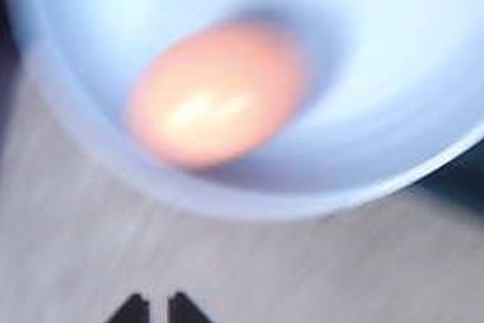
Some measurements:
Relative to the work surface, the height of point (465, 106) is 25 mm.
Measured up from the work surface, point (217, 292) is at 0 mm.
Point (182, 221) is 0 mm above the work surface.
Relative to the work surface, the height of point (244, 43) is 40 mm.
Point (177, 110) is 48 mm above the work surface.
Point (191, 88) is 48 mm above the work surface.
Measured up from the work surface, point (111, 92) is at 19 mm.
